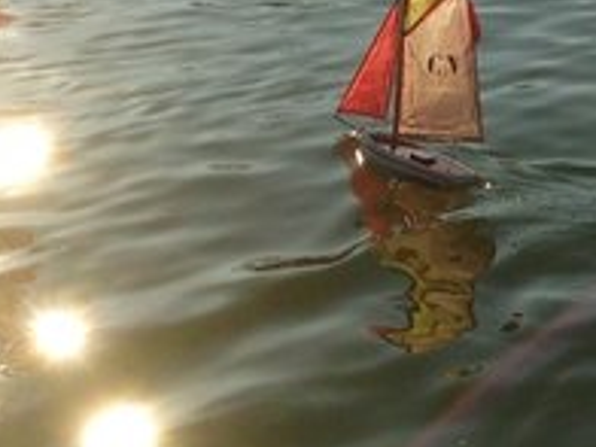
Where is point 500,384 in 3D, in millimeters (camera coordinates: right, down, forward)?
(2417, 1941, 14842)

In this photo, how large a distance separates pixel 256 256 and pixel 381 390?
4.94m

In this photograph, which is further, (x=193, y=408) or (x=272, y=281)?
(x=272, y=281)

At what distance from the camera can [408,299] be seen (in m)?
17.5

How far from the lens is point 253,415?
15.1 meters

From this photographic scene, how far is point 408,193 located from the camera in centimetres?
2118

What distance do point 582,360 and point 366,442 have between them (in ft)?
9.87

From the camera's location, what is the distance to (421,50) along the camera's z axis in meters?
21.4

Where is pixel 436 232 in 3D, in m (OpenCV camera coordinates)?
(2.16, 0.13, 19.55)

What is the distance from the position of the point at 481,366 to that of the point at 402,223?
5.12m

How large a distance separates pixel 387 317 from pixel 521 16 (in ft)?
55.9

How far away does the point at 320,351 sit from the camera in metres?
16.4

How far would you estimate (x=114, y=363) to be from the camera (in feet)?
55.2

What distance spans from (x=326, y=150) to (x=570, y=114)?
15.7 ft

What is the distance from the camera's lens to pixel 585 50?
28324mm

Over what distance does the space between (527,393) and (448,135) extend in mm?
7918

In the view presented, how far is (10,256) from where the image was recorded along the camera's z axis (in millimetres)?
20967

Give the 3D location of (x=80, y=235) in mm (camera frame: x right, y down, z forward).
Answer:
(-3392, 242, 21451)

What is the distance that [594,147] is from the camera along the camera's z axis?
2205 cm
